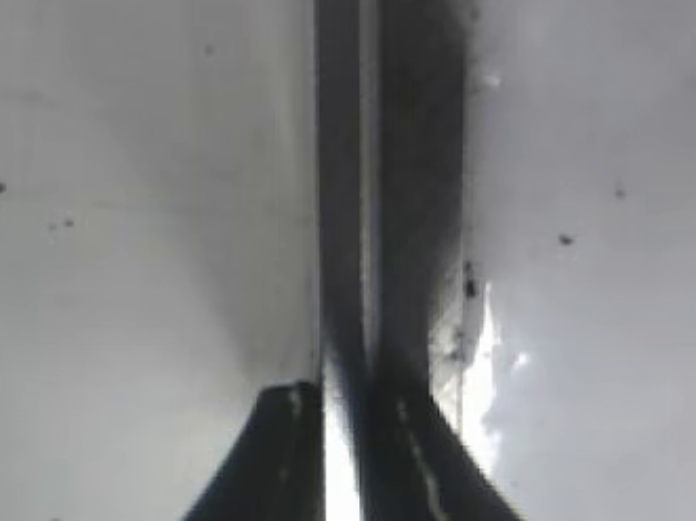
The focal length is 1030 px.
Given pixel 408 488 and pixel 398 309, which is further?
pixel 398 309

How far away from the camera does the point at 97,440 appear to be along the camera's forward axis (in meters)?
0.136

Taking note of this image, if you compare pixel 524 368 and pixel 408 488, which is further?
pixel 524 368

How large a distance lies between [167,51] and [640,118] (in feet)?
0.177

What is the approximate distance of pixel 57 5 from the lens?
111mm

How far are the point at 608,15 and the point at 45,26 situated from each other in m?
0.062

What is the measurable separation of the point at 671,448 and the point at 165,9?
84mm

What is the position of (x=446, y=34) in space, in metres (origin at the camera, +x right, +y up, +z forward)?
(0.011, 0.025, 0.113)

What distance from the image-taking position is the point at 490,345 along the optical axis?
0.424 feet

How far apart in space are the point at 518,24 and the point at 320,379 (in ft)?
0.167

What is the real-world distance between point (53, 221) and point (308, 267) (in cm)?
3.1

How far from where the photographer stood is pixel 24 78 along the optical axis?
115 mm

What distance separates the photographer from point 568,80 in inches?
4.55

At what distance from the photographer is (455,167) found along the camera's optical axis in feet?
0.392

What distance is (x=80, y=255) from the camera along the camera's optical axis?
4.90 inches

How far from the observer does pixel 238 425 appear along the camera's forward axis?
0.136 meters

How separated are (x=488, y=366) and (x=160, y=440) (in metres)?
0.044

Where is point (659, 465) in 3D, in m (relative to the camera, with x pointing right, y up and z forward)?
(0.040, -0.026, 0.138)

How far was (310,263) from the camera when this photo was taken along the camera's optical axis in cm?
12.5

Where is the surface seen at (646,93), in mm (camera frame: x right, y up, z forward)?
(33, 19, 117)
